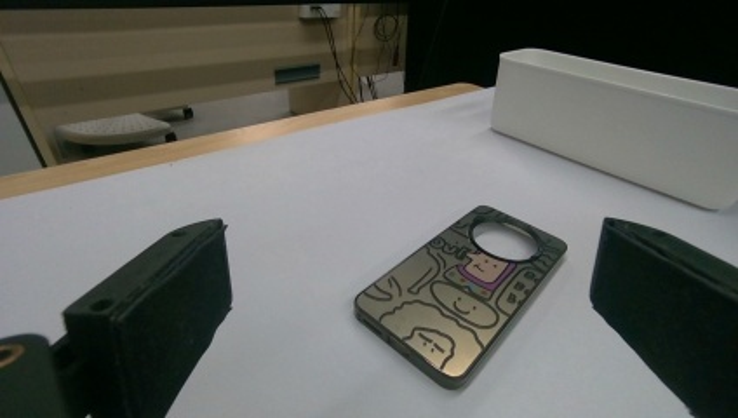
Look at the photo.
### How far away does pixel 211,145 sit from the point where this was shot? A rough figure will do.
47 cm.

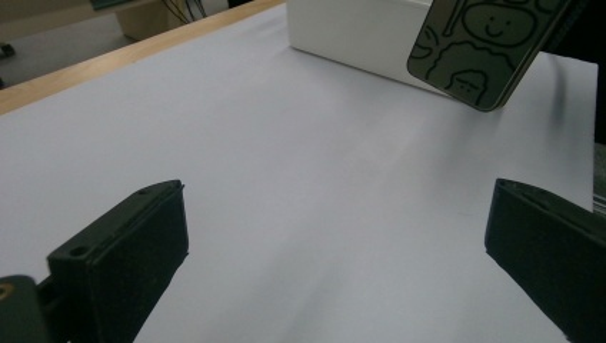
### How far away does pixel 99,53 sit from the point where this was shot? A rough figure will do.
169 cm.

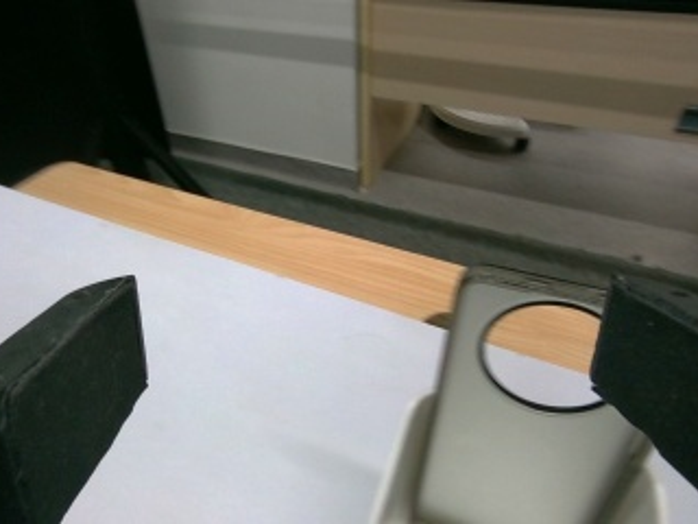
### How far away does pixel 496,365 sit from the point where this was shot? A rough figure will do.
34 cm.

